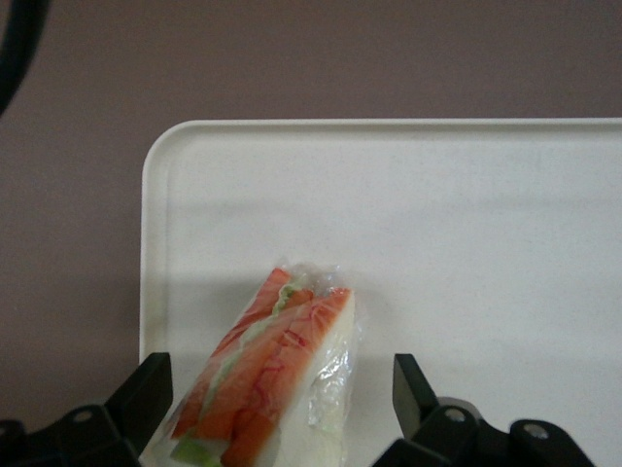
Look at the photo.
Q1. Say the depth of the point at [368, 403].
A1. 22.3 cm

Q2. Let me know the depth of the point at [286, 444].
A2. 14.1 cm

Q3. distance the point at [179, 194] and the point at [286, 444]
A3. 15.8 cm

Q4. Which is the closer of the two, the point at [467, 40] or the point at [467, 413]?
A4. the point at [467, 413]

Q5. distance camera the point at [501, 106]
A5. 22.0 cm

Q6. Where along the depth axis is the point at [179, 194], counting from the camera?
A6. 23.4 cm

